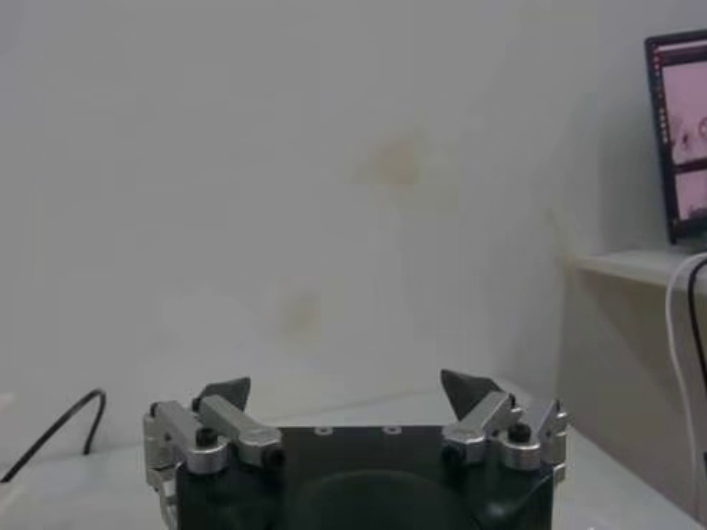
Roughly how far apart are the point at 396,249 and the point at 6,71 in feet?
1.763

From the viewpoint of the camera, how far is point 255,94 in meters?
0.603

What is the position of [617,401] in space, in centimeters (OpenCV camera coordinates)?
(40.1, 20.8, 74.0)

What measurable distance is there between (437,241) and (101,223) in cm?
44.6

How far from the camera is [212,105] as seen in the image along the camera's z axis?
59.6cm

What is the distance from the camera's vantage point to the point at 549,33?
2.158ft

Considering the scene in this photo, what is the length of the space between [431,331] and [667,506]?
33.4 cm

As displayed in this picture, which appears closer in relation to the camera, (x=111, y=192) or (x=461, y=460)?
(x=461, y=460)

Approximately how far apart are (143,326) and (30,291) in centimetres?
15.0

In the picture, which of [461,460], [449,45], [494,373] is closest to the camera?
[461,460]

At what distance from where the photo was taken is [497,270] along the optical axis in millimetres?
686

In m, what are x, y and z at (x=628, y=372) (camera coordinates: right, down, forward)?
(0.416, 0.163, 0.738)

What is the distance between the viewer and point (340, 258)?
646 mm

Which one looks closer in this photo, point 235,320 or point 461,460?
point 461,460

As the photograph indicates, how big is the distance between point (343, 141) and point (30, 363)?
1.661 feet

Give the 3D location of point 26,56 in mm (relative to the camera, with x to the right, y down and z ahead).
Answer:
(-398, -253, 554)

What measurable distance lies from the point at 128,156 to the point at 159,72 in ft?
0.363

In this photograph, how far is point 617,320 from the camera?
0.725m

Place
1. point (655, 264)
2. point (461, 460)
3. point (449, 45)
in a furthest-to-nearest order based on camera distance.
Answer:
point (449, 45) > point (655, 264) > point (461, 460)

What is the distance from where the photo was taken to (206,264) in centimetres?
61.7

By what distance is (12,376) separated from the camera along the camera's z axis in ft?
1.947

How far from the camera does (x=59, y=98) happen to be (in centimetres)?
56.5

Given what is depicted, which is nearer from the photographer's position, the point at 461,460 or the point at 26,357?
the point at 461,460
